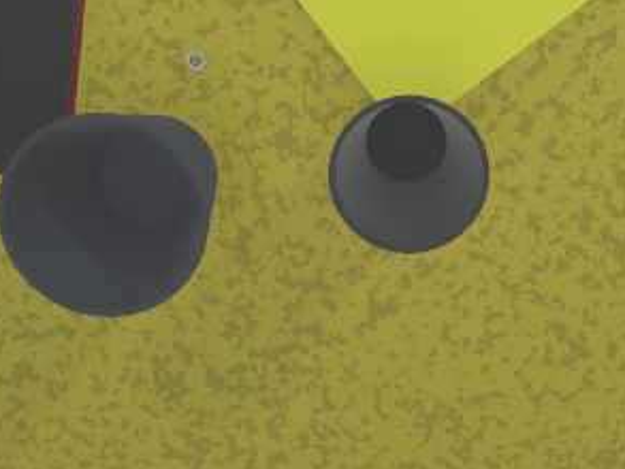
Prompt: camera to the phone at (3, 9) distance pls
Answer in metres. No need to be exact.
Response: It's about 0.50 metres away.

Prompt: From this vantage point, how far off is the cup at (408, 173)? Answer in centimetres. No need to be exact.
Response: Roughly 51 centimetres.

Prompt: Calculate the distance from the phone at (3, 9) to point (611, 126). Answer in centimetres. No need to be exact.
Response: It comes to 32 centimetres.

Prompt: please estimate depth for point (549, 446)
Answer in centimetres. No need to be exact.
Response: Roughly 55 centimetres.

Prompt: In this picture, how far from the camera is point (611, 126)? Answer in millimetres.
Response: I'd say 498 millimetres.

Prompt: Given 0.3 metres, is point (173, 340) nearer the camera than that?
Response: Nope

